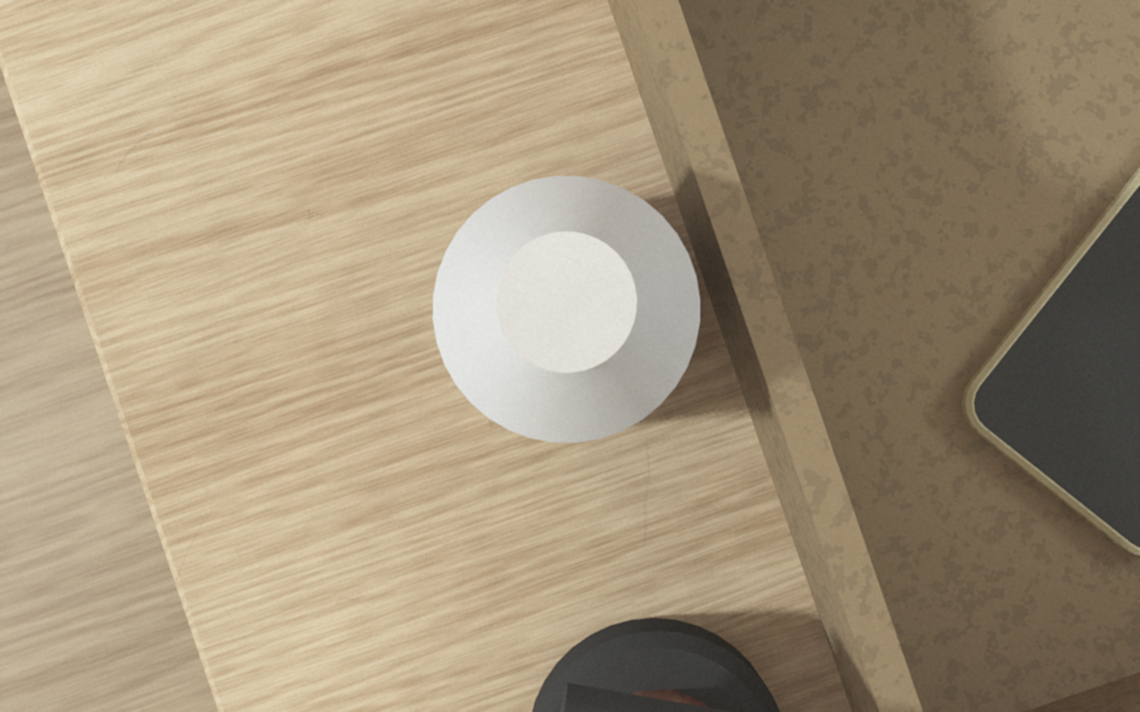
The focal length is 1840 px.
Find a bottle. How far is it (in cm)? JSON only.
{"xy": [566, 309], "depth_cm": 39.1}
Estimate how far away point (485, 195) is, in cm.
53.0
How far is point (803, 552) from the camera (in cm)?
50.8
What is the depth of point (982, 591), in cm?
52.6
